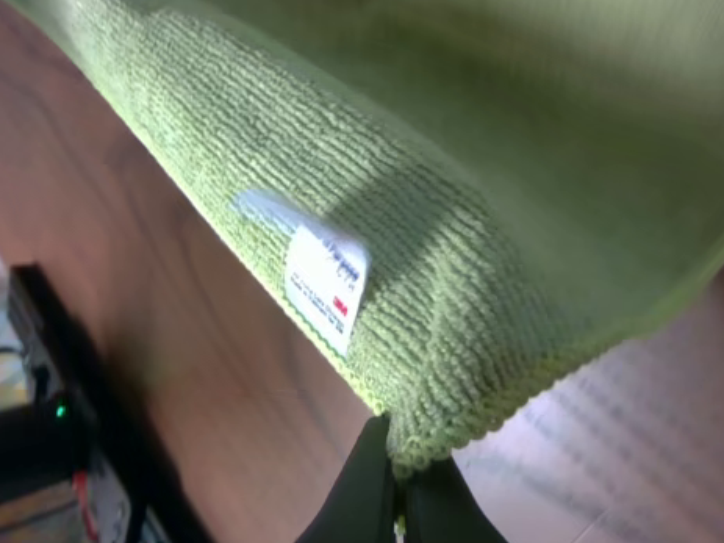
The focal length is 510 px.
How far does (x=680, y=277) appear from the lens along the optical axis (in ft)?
0.40

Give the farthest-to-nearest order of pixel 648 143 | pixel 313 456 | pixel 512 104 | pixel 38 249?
pixel 38 249, pixel 313 456, pixel 512 104, pixel 648 143

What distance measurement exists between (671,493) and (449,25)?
15.8 cm

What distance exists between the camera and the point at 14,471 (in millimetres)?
347

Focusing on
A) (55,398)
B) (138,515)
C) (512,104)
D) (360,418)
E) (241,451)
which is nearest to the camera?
(512,104)

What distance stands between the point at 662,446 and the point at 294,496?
0.583 ft

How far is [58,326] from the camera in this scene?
447 mm

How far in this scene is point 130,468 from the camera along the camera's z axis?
0.35 m

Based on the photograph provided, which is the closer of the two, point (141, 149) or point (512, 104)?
point (512, 104)

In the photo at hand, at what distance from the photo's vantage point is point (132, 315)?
1.200 ft

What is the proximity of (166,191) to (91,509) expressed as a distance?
0.23 m

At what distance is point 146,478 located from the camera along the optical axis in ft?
1.14

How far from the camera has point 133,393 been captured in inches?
14.77

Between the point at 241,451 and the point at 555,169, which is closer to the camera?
the point at 555,169

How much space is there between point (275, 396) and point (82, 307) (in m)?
0.26

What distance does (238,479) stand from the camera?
28.8 cm

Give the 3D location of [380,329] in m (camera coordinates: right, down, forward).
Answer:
(0.004, 0.012, 0.102)

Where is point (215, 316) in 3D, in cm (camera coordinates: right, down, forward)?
(-8.1, 2.5, 28.9)

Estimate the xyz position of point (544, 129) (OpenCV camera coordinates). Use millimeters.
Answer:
(55, -42, 148)

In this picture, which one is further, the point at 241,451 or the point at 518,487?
the point at 241,451

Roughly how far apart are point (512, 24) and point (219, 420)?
0.25 metres

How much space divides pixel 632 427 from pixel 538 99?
0.10 m

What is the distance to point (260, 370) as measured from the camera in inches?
10.37
